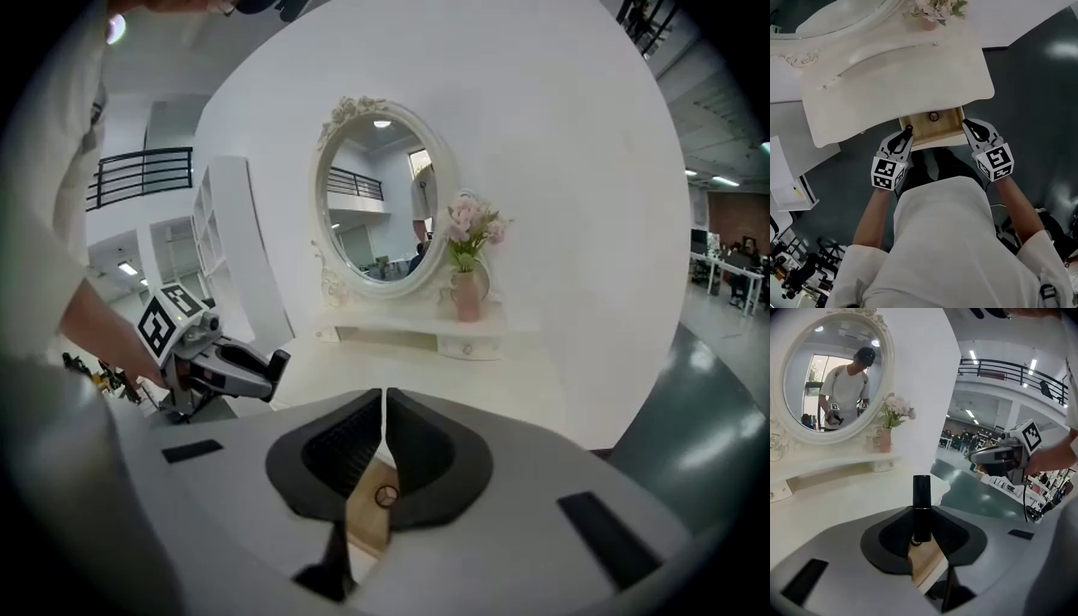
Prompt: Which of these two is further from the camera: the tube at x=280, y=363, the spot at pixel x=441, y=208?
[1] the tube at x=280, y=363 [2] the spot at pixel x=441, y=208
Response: 2

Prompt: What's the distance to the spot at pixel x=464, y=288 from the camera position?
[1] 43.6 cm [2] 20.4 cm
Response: 1

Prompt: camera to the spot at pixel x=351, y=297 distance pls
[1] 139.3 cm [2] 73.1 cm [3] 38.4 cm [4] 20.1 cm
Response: 2

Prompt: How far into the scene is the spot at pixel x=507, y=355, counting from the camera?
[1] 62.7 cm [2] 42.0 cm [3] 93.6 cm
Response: 2

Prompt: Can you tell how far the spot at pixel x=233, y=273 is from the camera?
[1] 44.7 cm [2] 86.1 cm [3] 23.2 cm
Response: 2

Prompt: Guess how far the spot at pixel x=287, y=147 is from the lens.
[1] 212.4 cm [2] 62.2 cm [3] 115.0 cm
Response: 2

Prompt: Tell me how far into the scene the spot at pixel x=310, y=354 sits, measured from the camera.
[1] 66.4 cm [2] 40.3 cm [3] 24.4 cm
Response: 1

